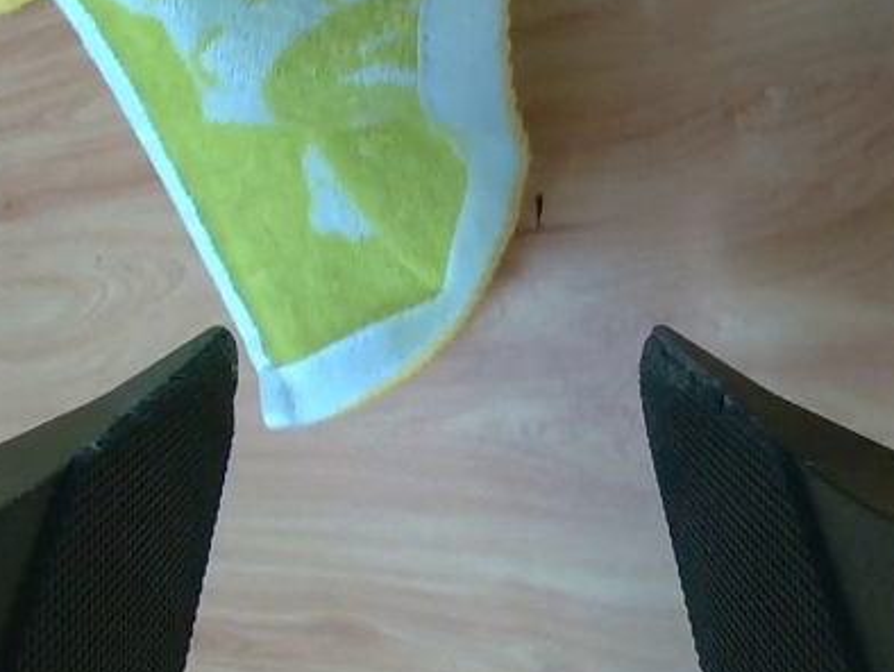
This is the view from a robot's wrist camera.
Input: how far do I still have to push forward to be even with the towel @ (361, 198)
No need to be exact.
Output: Approximately 5 centimetres
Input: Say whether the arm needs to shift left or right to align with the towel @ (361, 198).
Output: Left
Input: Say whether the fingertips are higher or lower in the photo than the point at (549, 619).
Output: Higher
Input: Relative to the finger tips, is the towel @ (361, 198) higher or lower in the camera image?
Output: Higher
